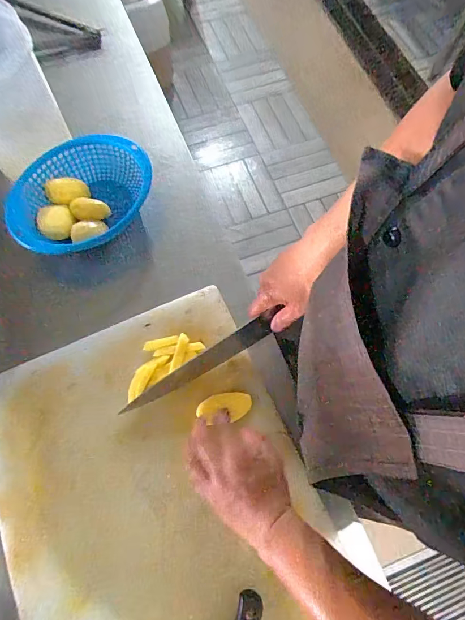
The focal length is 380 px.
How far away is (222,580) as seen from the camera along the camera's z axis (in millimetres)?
485

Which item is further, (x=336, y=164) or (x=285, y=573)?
(x=336, y=164)

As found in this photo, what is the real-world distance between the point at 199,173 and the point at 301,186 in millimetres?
446

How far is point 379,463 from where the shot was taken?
23.5 centimetres

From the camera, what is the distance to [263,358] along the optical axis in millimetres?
577

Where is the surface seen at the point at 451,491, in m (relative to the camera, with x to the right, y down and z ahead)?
(0.109, 0.090, 0.190)

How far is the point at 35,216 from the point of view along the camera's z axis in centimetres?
64.3

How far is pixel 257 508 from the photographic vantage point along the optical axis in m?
0.431

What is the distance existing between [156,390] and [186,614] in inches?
10.90

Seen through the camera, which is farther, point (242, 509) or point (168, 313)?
point (168, 313)

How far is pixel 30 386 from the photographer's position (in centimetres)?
55.3

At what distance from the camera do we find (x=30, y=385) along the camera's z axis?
55.4cm

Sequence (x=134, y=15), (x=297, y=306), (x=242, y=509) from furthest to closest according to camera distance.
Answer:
(x=134, y=15) > (x=297, y=306) > (x=242, y=509)

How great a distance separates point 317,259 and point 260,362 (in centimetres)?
18.3

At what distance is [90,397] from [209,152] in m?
1.442

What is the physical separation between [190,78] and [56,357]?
1.699m

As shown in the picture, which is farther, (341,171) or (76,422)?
(341,171)

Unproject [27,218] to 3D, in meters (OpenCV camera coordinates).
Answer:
(-0.335, -0.149, 0.626)

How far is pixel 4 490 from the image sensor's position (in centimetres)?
51.4

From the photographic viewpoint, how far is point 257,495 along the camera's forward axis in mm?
435

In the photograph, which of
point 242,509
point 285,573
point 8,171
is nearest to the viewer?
point 285,573

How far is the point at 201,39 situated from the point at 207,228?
118.8 centimetres

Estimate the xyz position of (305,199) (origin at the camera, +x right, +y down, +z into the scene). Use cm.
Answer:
(31.2, -46.8, 163.1)
